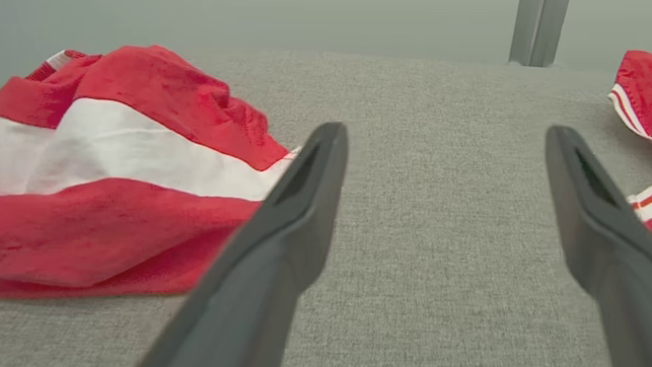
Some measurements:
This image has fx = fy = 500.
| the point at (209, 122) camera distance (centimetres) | 30.0 |
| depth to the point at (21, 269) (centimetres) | 23.8 |
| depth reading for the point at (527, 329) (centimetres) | 22.3 |
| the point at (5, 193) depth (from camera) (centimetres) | 25.7 |
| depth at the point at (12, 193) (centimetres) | 25.6 |
